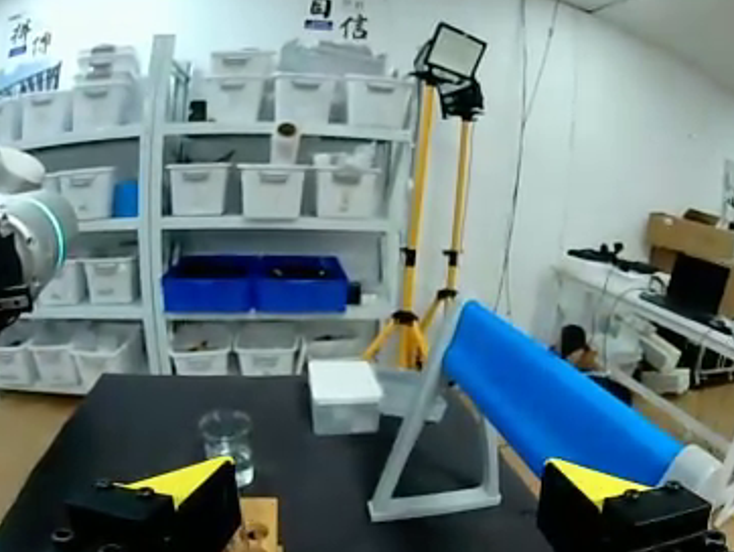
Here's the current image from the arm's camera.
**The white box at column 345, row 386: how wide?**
Approx. 104 mm.

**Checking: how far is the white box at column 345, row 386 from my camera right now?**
Approx. 649 mm.

